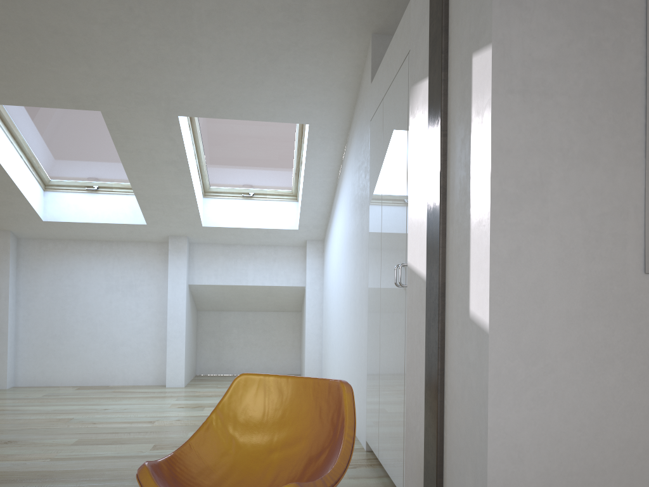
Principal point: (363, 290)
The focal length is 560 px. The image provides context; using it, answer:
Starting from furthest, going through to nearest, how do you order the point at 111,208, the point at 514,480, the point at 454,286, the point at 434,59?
the point at 111,208
the point at 434,59
the point at 454,286
the point at 514,480

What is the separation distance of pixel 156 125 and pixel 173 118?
0.19 m

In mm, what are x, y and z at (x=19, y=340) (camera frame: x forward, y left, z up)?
(6273, 3838, -557)

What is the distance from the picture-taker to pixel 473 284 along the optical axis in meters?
1.40

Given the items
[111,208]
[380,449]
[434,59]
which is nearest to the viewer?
[434,59]

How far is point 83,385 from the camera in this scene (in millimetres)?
6375

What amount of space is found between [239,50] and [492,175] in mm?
3209

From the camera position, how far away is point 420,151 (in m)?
1.93

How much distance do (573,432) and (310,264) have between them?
546 centimetres

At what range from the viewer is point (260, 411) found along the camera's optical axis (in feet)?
7.43

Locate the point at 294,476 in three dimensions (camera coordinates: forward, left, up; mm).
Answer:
(2074, 255, -687)

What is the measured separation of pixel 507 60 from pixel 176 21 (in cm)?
310

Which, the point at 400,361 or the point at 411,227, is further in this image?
the point at 400,361

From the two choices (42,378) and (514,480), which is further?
(42,378)

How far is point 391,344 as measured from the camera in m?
3.04

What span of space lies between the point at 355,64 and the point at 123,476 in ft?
10.3

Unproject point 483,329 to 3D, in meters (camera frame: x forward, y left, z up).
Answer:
(1.33, -0.28, -0.09)

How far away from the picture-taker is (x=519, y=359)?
131 cm

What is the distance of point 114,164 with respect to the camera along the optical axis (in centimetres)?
574

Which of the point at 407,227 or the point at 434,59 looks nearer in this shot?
the point at 434,59

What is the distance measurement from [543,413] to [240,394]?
1335 mm

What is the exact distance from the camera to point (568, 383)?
4.35ft

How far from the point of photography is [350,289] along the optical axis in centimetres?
463
